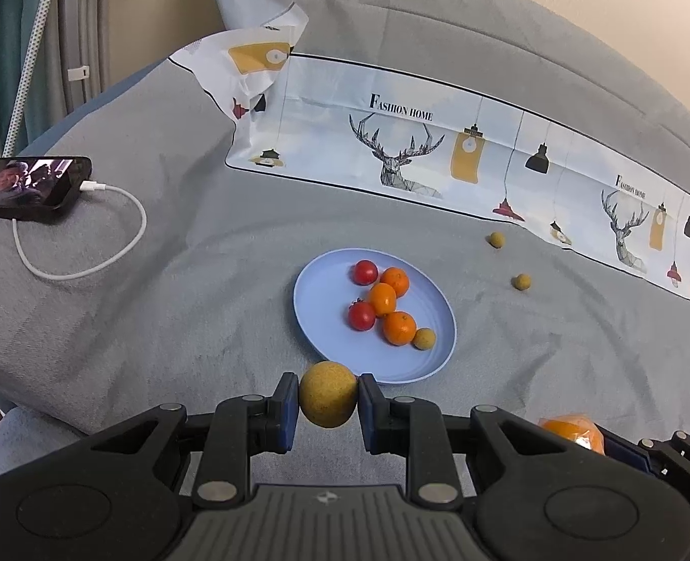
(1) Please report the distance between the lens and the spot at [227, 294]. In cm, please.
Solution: 41.0 centimeters
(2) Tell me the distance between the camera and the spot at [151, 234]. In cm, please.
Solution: 33.8 centimeters
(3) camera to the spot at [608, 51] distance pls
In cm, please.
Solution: 55.6 centimeters
